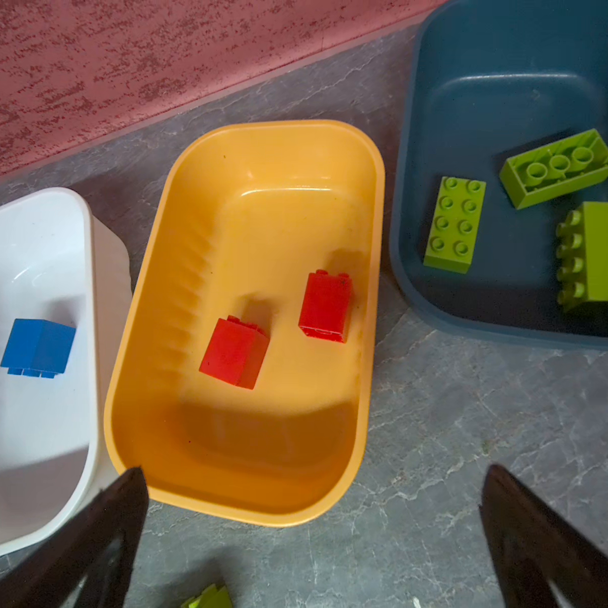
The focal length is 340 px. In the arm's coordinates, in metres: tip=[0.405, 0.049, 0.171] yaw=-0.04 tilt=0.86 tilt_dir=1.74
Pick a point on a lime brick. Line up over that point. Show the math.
Lime brick: at (454, 224)
Spot straight below the gripper: (345, 465)
Gap right in the image ≈ 0.082 m
Gap up in the image ≈ 0.146 m
Image right, in the arm's axes = (cos(yaw), sin(yaw)) = (cos(-0.04), sin(-0.04)) = (0.999, -0.040)
Image up, in the arm's axes = (-sin(yaw), cos(yaw)) = (0.040, 0.999)
Move = gap right × image right + gap up × image up = 0.082 × (0.999, -0.040) + 0.146 × (0.040, 0.999) = (0.088, 0.143) m
New position = tip + move = (0.405, 0.049) + (0.088, 0.143) = (0.493, 0.192) m
Distance to move = √(0.088² + 0.143²) = 0.168 m
Lined up to begin with (within 0.02 m)? 0.168 ≥ 0.02, so no
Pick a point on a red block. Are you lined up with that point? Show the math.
Red block: at (231, 362)
Spot straight below the gripper: (345, 465)
Gap right in the image ≈ -0.080 m
Gap up in the image ≈ 0.059 m
Image right, in the arm's axes = (cos(yaw), sin(yaw)) = (cos(-0.04), sin(-0.04)) = (0.999, -0.040)
Image up, in the arm's axes = (-sin(yaw), cos(yaw)) = (0.040, 0.999)
Move = gap right × image right + gap up × image up = -0.080 × (0.999, -0.040) + 0.059 × (0.040, 0.999) = (-0.078, 0.062) m
New position = tip + move = (0.405, 0.049) + (-0.078, 0.062) = (0.327, 0.111) m
Distance to move = √((-0.078)² + 0.062²) = 0.100 m
Lined up (within 0.02 m)? 0.100 ≥ 0.02, so no
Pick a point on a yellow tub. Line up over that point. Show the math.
Yellow tub: at (272, 193)
Spot straight below the gripper: (345, 465)
Gap right in the image ≈ -0.062 m
Gap up in the image ≈ 0.205 m
Image right, in the arm's axes = (cos(yaw), sin(yaw)) = (cos(-0.04), sin(-0.04)) = (0.999, -0.040)
Image up, in the arm's axes = (-sin(yaw), cos(yaw)) = (0.040, 0.999)
Move = gap right × image right + gap up × image up = -0.062 × (0.999, -0.040) + 0.205 × (0.040, 0.999) = (-0.054, 0.207) m
New position = tip + move = (0.405, 0.049) + (-0.054, 0.207) = (0.351, 0.256) m
Distance to move = √((-0.054)² + 0.207²) = 0.214 m
Lined up to begin with (within 0.02 m)? 0.214 ≥ 0.02, so no
